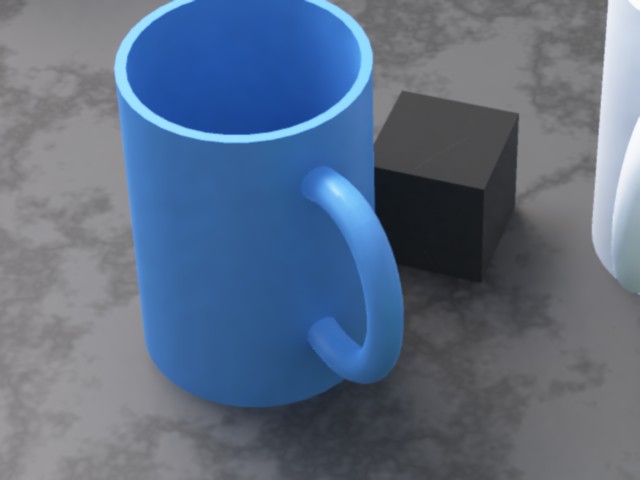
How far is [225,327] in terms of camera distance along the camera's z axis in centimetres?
62.1

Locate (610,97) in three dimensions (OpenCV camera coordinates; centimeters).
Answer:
(8.5, -4.2, 64.3)

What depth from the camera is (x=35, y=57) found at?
769 mm

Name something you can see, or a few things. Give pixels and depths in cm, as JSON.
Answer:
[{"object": "mug", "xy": [257, 201], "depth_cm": 58.9}]

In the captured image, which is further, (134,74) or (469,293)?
(469,293)

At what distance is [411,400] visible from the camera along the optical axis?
2.104 feet

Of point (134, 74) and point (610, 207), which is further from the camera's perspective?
point (610, 207)

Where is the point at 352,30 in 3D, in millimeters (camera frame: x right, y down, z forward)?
(9, -58, 610)

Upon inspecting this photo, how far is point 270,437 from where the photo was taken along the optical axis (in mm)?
632

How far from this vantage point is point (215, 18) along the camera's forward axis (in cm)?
62.9

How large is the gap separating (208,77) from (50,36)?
0.499 feet

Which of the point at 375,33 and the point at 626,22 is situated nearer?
the point at 626,22

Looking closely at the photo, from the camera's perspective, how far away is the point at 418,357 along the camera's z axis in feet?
2.147

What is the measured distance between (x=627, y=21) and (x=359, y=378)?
125 mm

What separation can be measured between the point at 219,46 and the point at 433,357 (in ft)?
0.366

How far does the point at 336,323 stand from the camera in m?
0.627

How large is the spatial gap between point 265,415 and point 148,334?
0.043 m

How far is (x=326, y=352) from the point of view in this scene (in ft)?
2.036
